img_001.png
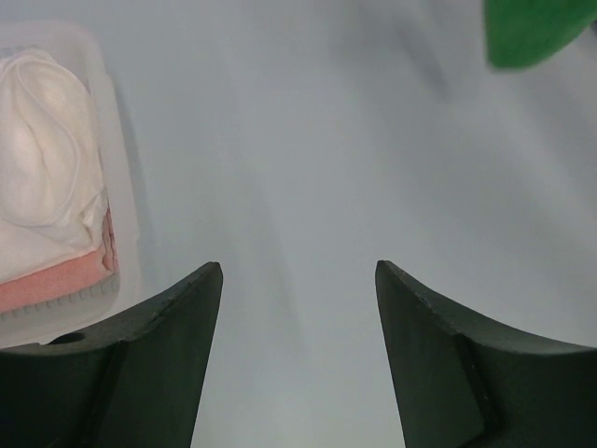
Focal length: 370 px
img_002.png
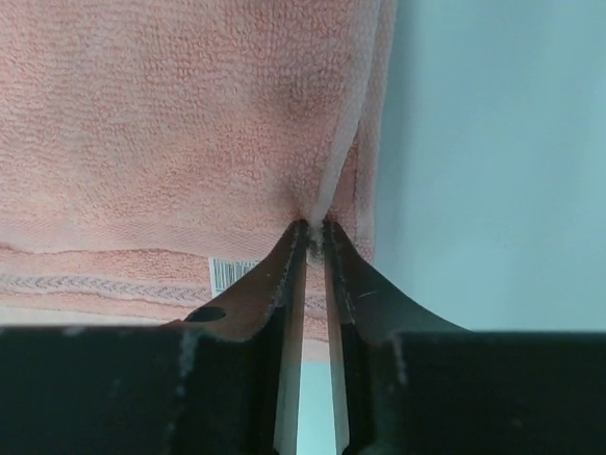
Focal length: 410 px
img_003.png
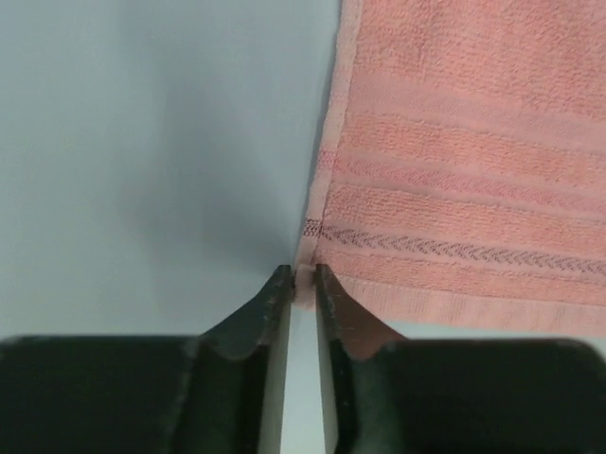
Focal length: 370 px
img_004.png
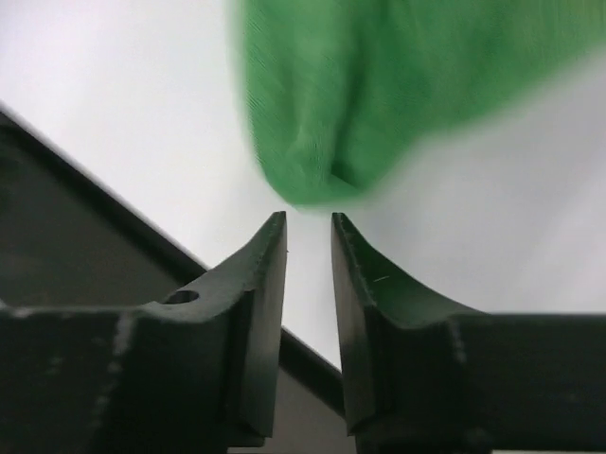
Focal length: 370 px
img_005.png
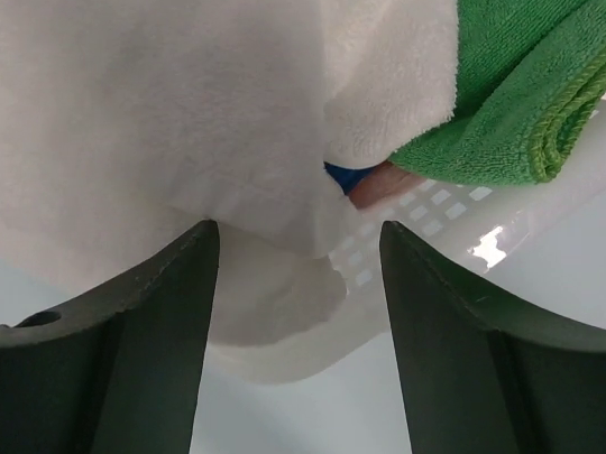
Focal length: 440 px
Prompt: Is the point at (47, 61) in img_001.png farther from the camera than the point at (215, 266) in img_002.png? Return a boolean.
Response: True

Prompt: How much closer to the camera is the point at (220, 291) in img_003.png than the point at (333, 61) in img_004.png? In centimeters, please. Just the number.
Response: 3.9

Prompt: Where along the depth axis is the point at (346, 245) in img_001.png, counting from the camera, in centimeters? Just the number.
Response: 38.7

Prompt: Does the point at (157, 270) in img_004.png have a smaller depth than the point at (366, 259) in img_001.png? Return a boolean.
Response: True

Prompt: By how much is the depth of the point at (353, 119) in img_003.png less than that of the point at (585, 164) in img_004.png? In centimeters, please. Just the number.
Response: 4.6

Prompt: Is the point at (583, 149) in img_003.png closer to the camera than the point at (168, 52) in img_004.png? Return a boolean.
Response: True

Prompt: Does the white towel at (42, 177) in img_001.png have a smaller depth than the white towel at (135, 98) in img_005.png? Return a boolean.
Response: False

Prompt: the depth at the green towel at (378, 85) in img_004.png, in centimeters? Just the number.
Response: 19.1

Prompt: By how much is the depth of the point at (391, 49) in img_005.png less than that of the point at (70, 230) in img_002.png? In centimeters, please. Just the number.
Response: 2.9

